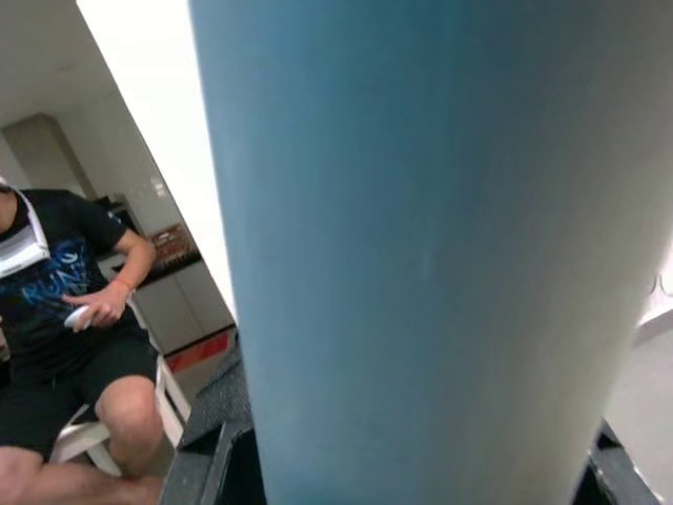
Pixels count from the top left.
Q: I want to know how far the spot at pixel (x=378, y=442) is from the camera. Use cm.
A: ~5.6 cm
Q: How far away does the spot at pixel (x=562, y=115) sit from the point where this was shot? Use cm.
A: ~4.2 cm
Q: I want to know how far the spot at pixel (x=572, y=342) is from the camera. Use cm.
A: ~5.1 cm
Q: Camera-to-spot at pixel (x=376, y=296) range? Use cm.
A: ~4.9 cm
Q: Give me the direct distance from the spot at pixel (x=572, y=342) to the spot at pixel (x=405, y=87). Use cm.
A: ~3.7 cm
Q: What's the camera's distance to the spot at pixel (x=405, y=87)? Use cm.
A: ~3.8 cm
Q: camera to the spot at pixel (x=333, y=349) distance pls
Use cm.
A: ~5.2 cm
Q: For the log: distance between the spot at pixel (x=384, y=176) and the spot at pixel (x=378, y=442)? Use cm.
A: ~3.6 cm
